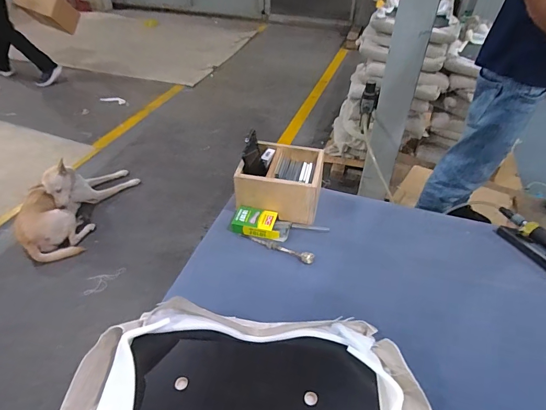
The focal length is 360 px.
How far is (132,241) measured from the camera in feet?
6.554

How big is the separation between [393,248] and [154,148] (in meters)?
2.120

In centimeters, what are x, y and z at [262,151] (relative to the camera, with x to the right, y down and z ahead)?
(-3.1, -15.7, 104.0)

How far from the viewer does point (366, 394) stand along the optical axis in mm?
586

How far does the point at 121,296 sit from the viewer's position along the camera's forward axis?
1.807 m

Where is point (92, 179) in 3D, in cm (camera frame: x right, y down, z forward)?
(-117.5, -16.9, 231.9)

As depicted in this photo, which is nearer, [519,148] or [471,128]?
[471,128]

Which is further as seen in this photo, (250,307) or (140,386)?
(250,307)

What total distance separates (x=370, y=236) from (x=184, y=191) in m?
1.630

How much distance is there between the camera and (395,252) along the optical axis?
0.925 metres

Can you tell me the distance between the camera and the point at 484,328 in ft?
2.549

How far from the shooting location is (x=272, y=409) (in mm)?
587

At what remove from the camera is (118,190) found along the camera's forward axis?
7.485 feet

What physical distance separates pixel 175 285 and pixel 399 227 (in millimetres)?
614

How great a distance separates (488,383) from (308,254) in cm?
44.3

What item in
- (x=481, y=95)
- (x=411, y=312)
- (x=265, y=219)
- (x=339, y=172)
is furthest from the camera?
(x=339, y=172)

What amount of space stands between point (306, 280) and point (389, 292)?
202mm

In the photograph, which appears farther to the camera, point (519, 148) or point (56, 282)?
point (519, 148)

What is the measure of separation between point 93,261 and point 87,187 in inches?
19.08

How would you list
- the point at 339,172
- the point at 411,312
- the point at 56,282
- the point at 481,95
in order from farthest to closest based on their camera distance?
the point at 339,172
the point at 56,282
the point at 481,95
the point at 411,312

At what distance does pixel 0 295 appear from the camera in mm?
1719

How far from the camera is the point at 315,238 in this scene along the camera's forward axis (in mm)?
937

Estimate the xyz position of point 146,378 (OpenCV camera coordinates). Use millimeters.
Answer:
(-214, 292, 599)
